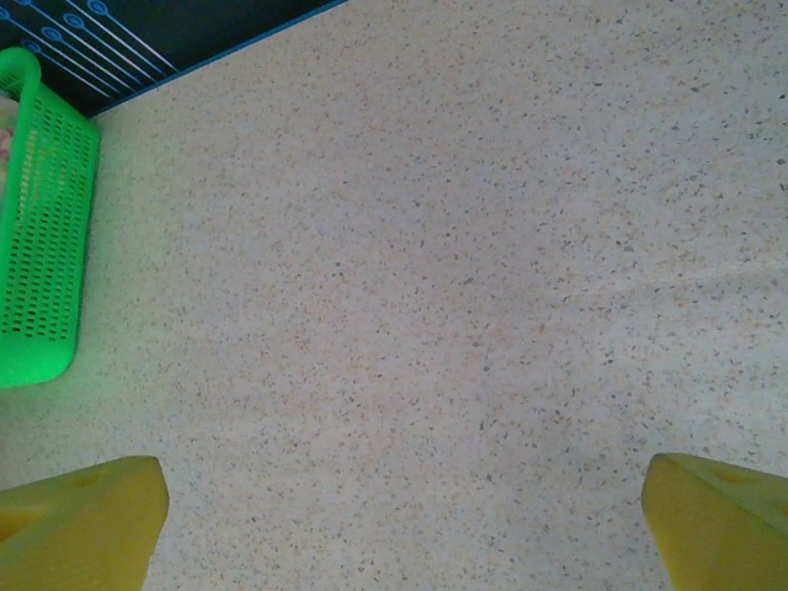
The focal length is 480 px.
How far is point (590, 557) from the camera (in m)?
0.267
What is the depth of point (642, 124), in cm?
30.3
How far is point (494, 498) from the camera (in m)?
0.295
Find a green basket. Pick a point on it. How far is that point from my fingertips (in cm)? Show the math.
Where the fingertips would meet: at (403, 479), depth ≈ 9.3 cm
Green basket: at (44, 216), depth ≈ 47.5 cm
Forward = object depth - fingertip depth = 47.5 - 9.3 = 38.2 cm
Right of the fingertips ≈ -35.1 cm
Down from the fingertips ≈ -11.9 cm
Straight-line distance = √(forward² + right² + down²) = √(38.2² + (-35.1)² + (-11.9)²) = 53.2 cm
